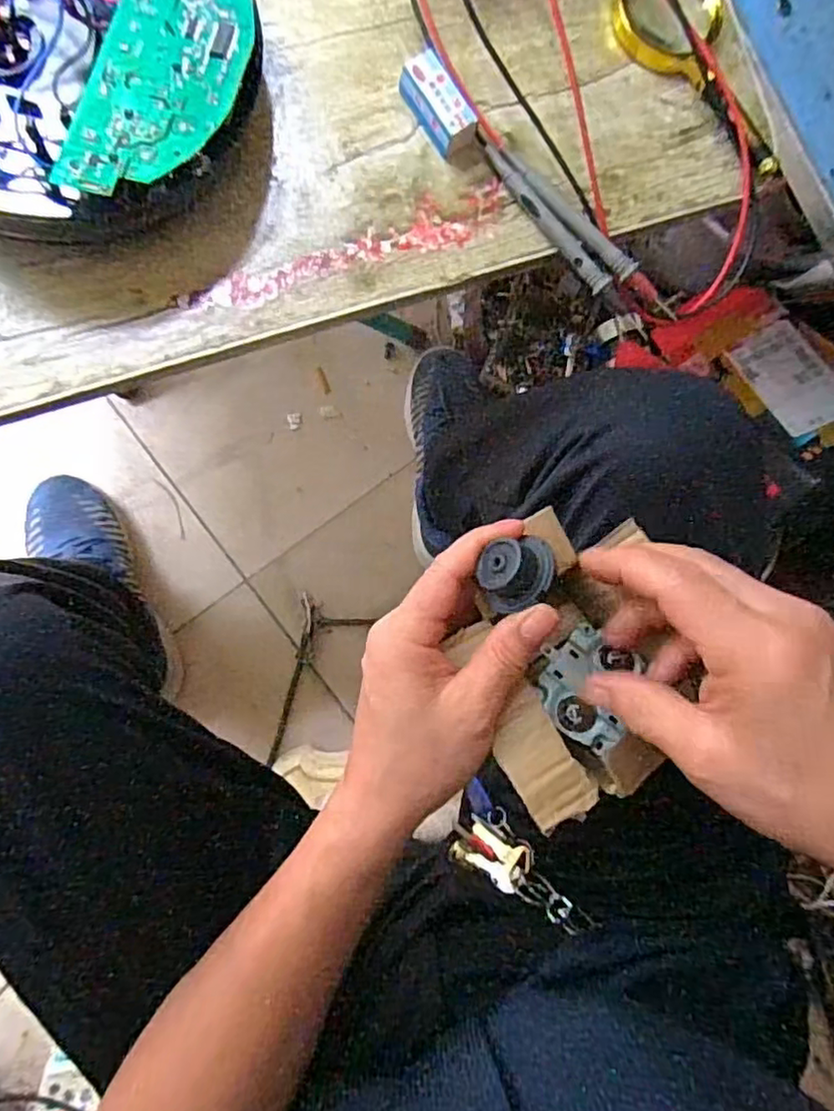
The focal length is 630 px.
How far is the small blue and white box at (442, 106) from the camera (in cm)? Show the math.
Edges: (405, 62), (470, 159)
Actual span ≈ 6.8 cm
Span in the image = sqrt((470 - 405)^2 + (159 - 62)^2) = 117 px
Depth = focal length * actual span / span in the image = 630 * 6.8 / 117 = 36.6 cm
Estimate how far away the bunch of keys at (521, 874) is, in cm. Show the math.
Edges: (457, 827), (594, 925)
Actual span ≈ 11.4 cm
Span in the image = sqrt((594 - 457)^2 + (925 - 827)^2) = 168 px
Depth = focal length * actual span / span in the image = 630 * 11.4 / 168 = 42.8 cm
